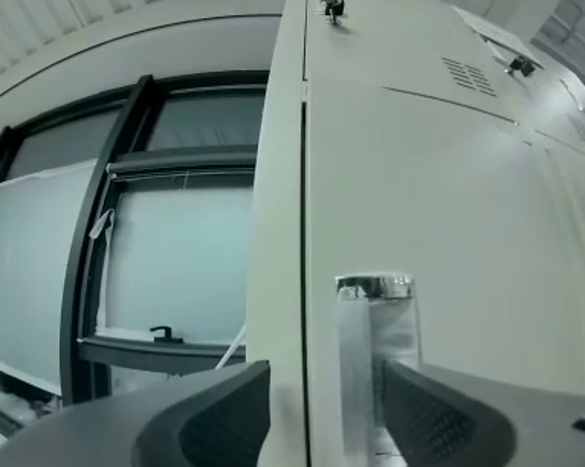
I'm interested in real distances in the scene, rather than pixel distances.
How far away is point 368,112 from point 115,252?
1.192 metres

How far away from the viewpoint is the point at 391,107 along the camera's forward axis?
0.588 ft

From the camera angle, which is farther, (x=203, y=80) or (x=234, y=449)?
(x=203, y=80)

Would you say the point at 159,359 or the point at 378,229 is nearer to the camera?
the point at 378,229

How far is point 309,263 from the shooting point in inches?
5.18

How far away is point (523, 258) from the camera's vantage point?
12.7cm

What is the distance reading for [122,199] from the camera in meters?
1.052

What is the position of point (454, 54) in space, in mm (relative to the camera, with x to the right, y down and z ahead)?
(214, -259, 231)

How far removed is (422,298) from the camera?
0.128 meters

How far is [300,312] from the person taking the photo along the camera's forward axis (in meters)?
0.122

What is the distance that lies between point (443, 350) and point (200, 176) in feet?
3.621

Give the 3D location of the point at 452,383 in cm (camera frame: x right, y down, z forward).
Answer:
(6.0, 5.8, 6.5)

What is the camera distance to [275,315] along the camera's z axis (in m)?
0.122

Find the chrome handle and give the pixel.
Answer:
(371, 379)

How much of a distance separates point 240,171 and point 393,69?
2.920 ft

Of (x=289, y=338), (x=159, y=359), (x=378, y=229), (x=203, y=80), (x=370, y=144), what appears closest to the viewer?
(x=289, y=338)

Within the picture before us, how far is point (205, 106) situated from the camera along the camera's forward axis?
136.2 centimetres
